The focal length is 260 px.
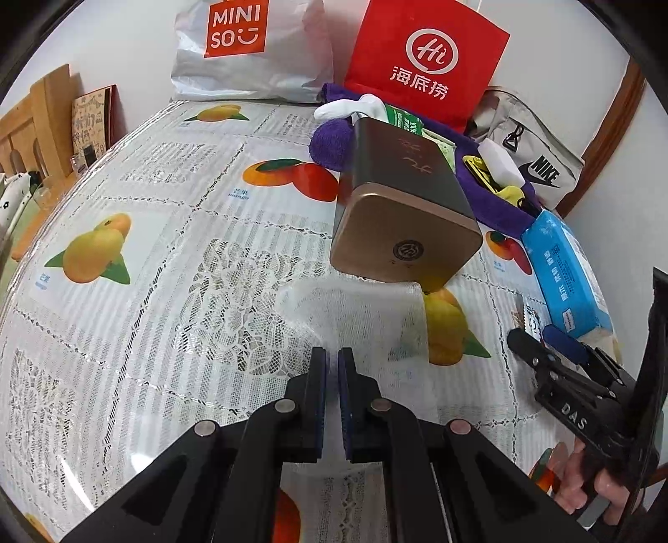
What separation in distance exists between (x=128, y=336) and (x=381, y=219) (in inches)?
5.80

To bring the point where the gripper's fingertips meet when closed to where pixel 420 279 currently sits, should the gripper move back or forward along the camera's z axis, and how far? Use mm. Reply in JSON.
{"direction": "forward", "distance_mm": 30}

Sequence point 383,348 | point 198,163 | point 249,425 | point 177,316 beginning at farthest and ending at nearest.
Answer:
point 198,163 > point 383,348 > point 177,316 > point 249,425

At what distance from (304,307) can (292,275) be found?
2.2cm

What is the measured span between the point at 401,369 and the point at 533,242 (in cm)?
25.6

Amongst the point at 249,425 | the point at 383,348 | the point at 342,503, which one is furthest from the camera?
the point at 383,348

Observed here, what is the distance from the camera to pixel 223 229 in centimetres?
15.6

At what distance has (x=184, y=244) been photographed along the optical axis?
0.14 metres

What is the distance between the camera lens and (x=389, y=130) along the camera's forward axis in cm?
16.7

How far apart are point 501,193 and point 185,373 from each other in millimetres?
382

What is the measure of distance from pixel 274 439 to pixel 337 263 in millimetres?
112

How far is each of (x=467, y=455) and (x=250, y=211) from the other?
0.18 metres

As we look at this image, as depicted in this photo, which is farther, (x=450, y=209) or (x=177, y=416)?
(x=450, y=209)

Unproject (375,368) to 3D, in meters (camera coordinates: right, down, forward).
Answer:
(0.024, 0.042, 0.131)

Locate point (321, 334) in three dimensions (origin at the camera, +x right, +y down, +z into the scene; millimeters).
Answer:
(-5, 24, 135)

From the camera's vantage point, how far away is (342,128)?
0.649 ft

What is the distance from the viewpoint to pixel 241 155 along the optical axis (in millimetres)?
207

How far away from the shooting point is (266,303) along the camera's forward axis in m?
0.14

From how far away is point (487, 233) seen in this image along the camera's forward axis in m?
0.24

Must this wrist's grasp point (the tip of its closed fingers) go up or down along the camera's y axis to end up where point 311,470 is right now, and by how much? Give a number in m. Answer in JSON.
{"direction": "down", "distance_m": 0.048}

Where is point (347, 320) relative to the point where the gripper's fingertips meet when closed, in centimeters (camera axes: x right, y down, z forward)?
(1.0, -1.7, 1.2)

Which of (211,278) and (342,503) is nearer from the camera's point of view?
(342,503)

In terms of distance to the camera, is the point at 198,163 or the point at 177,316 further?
the point at 198,163

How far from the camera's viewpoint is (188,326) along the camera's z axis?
0.385ft

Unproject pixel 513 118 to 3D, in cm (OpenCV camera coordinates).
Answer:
(34.5, -32.3, 30.7)

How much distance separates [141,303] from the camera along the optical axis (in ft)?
0.38

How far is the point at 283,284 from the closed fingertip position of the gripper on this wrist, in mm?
49
